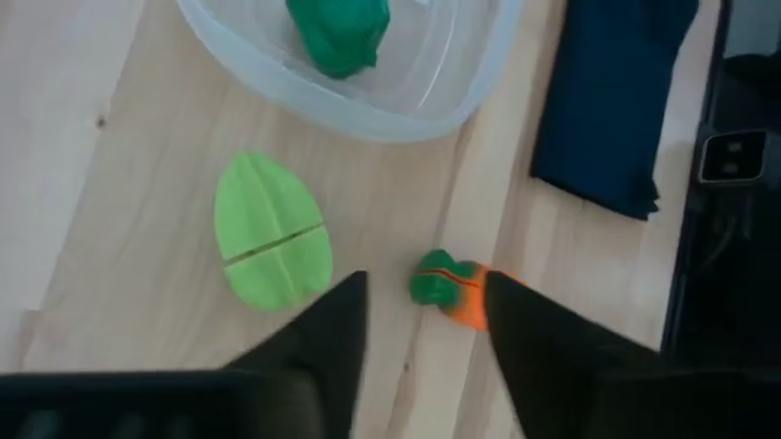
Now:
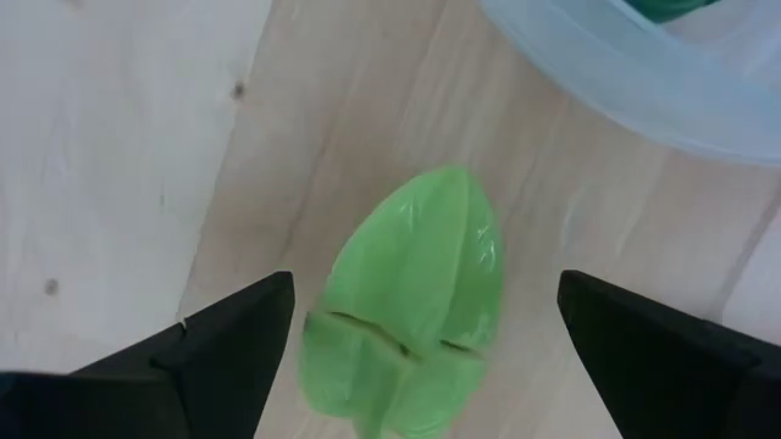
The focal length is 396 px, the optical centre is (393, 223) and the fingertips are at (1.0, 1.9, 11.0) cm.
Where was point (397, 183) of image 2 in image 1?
[219, 176]
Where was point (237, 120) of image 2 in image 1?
[100, 139]
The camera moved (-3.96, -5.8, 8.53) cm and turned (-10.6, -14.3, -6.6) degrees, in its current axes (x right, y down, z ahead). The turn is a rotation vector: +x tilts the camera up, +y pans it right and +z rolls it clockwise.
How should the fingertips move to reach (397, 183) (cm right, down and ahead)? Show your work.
In image 1: (219, 176)
Lens distortion: small
Corrected for the turn = (219, 176) rotated by (10.6, 14.3, 6.6) degrees = (333, 91)
Disparity in y = 91 - 183 = -92 px
Pixels from centre = 91 - 223 = -132 px
Depth = (focal length * move down - pixels from centre * move ahead) / disparity = (396 * (-5.8) - (-132) * 8.53) / (-92) = (-2296.8 - (-1125.96)) / (-92) = -1170.84 / (-92) = 12.7 cm
Right of the camera = (x - centre x) * depth / focal length = (397 - 393) * 12.7 / 396 = 0.1 cm
Down from the camera = (y - centre y) * depth / focal length = (183 - 223) * 12.7 / 396 = -1.3 cm
From the fingertips = (right, down, depth) - fingertips = (0.1, -1.3, 12.7) - (1.0, 1.9, 11.0) = (-0.9, -3.2, 1.7) cm
Between the fingers? no
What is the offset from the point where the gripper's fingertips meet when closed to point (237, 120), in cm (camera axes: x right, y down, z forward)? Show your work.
In image 1: (100, 139)
Lens distortion: small
Corrected for the turn = (100, 139) rotated by (10.6, 14.3, 6.6) degrees = (233, 49)
Disparity in y = 49 - 120 = -71 px
Pixels from centre = 49 - 223 = -174 px
Depth = (focal length * move down - pixels from centre * move ahead) / disparity = (396 * (-5.8) - (-174) * 8.53) / (-71) = (-2296.8 - (-1484.22)) / (-71) = -812.58 / (-71) = 11.4 cm
Right of the camera = (x - centre x) * depth / focal length = (237 - 393) * 11.4 / 396 = -4.5 cm
Down from the camera = (y - centre y) * depth / focal length = (120 - 223) * 11.4 / 396 = -3.0 cm
From the fingertips = (right, down, depth) - fingertips = (-4.5, -3.0, 11.4) - (1.0, 1.9, 11.0) = (-5.5, -4.9, 0.4) cm
Between the fingers? no
